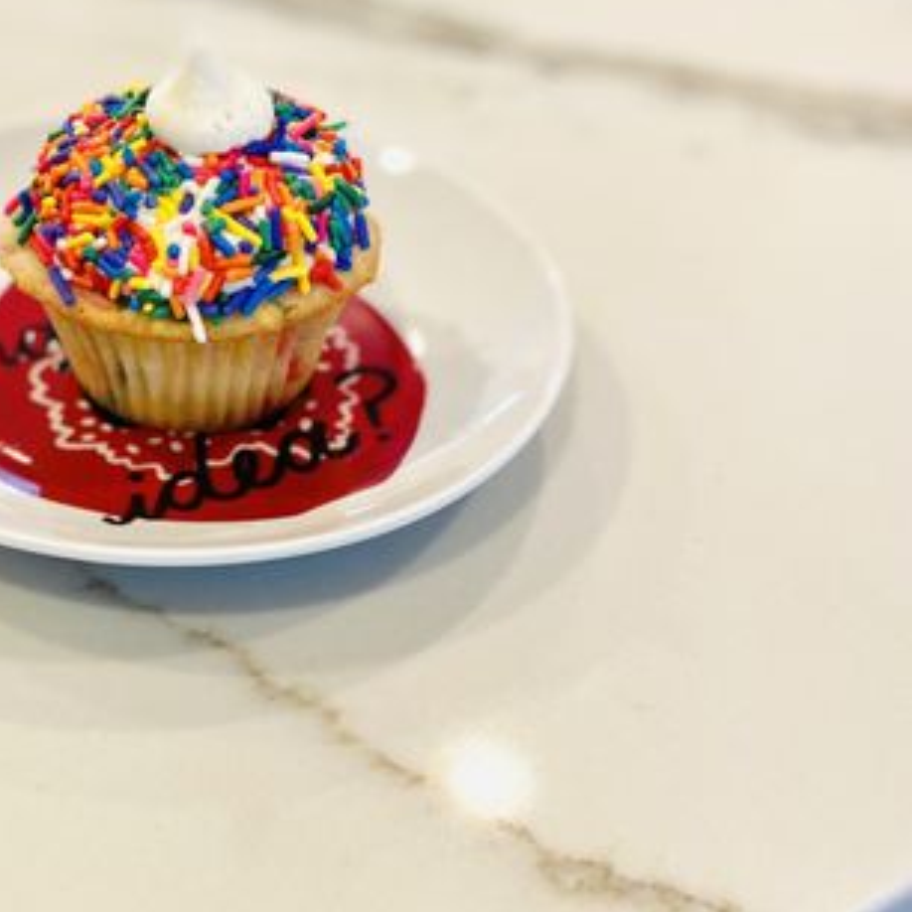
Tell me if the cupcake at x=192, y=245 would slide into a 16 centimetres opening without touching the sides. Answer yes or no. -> yes
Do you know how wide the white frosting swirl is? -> 2.4 centimetres
